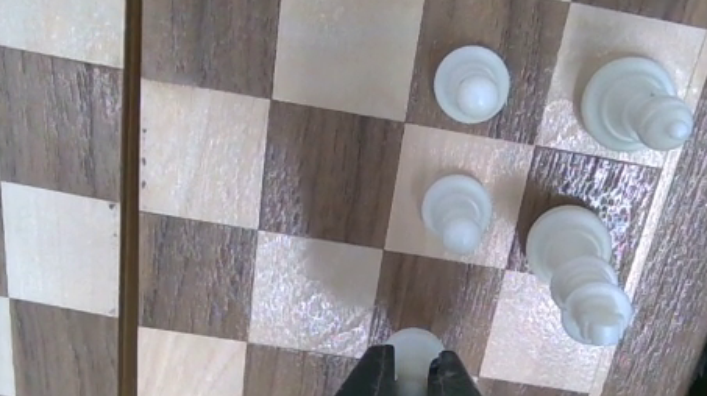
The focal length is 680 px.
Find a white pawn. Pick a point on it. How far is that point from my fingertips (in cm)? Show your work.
Where the fingertips would meet: pixel (408, 364), depth: about 14.9 cm
White pawn: pixel (456, 203), depth: about 15.2 cm
Forward = object depth - fingertip depth = 15.2 - 14.9 = 0.3 cm
Right of the fingertips: about 1.1 cm
Down from the fingertips: about -3.6 cm
Distance = sqrt(forward^2 + right^2 + down^2) = sqrt(0.3^2 + 1.1^2 + (-3.6)^2) = 3.8 cm
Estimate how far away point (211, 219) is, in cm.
15.8
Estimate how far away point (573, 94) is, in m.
0.15
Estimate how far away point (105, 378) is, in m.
0.18
